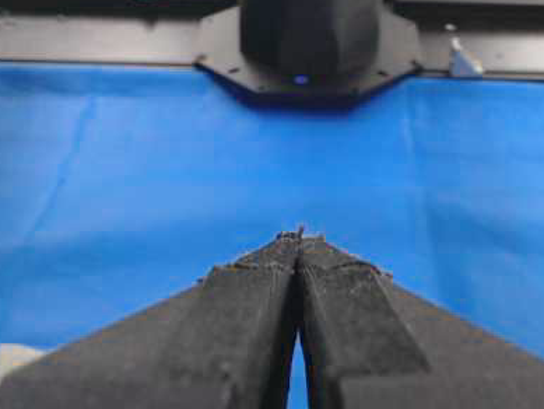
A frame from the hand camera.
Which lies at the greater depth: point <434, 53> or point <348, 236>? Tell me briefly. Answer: Point <434, 53>, by depth.
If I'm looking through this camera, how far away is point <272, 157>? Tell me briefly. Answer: 714mm.
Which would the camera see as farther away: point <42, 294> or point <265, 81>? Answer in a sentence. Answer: Point <265, 81> is deeper.
